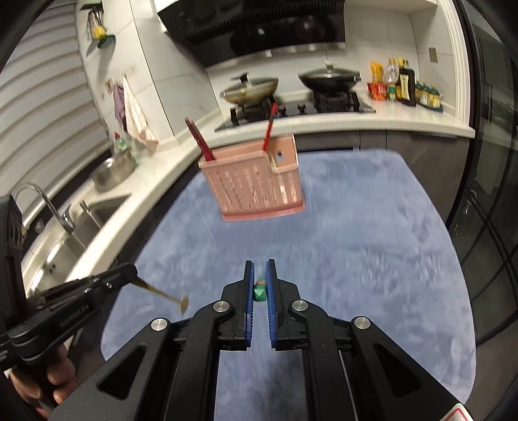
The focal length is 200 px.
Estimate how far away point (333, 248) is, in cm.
32.8
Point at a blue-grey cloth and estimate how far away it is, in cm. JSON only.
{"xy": [369, 247], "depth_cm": 30.6}
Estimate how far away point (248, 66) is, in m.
1.024
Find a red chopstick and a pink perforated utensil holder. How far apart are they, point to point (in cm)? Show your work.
Red chopstick: at (274, 111), depth ≈ 33.1 cm
Pink perforated utensil holder: at (251, 186), depth ≈ 38.2 cm
Offset across the image ≈ 14.0 cm
Depth offset = 38.2 - 33.1 = 5.1 cm
Total distance = √(offset across the image² + depth offset²) = √(14.0² + 5.1²) = 14.9 cm
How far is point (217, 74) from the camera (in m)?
1.087
